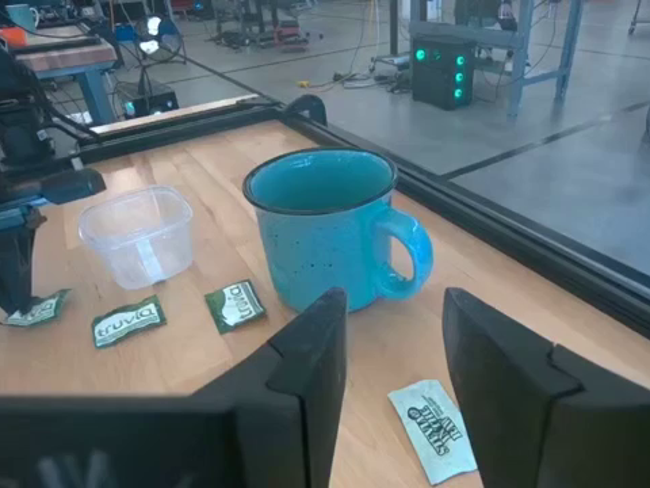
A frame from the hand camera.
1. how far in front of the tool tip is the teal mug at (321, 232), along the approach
Around 18.0 centimeters to go.
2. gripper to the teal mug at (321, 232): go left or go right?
Left!
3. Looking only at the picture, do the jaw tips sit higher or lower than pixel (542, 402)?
The jaw tips are higher in the picture.
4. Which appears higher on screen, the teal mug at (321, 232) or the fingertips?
In the image, the teal mug at (321, 232) appears higher than the fingertips.
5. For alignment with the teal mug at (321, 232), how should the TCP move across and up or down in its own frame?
Move 3.2 centimeters to the left and 4.1 centimeters down.
